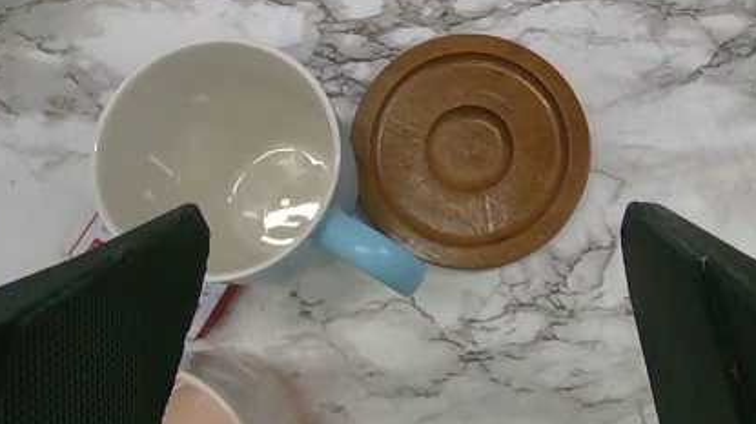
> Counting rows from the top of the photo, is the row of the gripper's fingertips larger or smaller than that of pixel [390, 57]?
The row number is larger for the gripper's fingertips.
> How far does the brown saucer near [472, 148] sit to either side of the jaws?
Compared with the fingertips, the brown saucer near [472, 148] sits off to the side by 0.019 m right.
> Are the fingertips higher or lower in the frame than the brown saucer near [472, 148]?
In the frame, the fingertips appear lower than the brown saucer near [472, 148].
